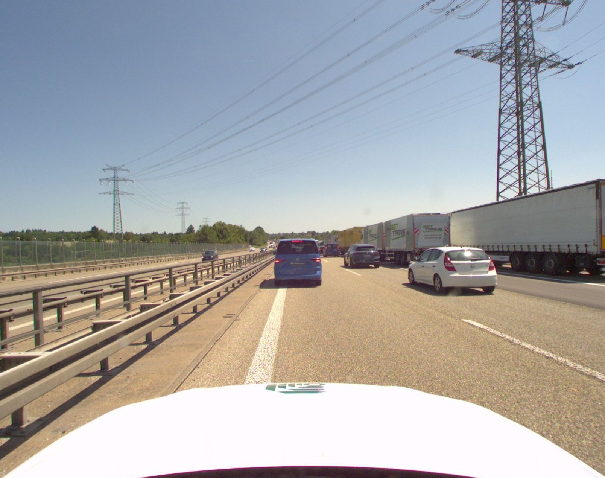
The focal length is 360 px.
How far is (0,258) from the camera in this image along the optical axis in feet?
94.0

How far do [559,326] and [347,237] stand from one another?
48.5 meters

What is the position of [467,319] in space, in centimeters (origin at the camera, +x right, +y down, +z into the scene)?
(333, 162, 749)

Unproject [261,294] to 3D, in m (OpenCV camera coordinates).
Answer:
(-1.38, 1.82, 12.00)

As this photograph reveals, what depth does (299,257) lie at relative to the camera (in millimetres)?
13865

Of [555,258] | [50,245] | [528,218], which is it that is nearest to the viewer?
[555,258]

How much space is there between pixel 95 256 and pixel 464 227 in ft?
131

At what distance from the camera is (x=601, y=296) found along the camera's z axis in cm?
1047

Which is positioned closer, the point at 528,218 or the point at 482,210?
the point at 528,218

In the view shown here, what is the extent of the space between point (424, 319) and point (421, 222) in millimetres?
18659

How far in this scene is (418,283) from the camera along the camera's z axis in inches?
579

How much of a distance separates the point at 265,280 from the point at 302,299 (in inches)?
246

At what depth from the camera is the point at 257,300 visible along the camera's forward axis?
10.6 metres

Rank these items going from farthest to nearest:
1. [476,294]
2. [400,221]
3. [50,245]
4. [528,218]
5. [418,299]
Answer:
[50,245], [400,221], [528,218], [476,294], [418,299]

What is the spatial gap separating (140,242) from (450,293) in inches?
2150

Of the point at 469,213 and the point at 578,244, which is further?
the point at 469,213

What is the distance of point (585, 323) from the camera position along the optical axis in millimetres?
7043

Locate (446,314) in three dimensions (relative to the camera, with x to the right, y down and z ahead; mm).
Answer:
(3193, 1654, 8207)

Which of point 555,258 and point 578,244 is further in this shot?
point 555,258

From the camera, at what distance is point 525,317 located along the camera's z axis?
25.0 ft

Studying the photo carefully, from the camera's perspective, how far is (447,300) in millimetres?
10190

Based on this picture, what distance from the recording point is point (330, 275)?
19721mm

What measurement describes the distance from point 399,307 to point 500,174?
226 feet
